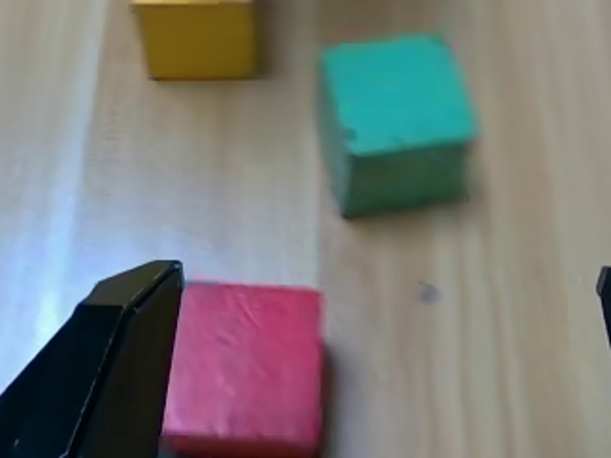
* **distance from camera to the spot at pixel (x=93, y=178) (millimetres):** 254
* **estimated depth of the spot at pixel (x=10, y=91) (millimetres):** 269
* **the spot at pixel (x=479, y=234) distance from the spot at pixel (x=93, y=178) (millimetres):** 131
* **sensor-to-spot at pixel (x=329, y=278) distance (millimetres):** 237
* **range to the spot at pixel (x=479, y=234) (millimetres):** 246
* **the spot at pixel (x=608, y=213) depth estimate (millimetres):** 249
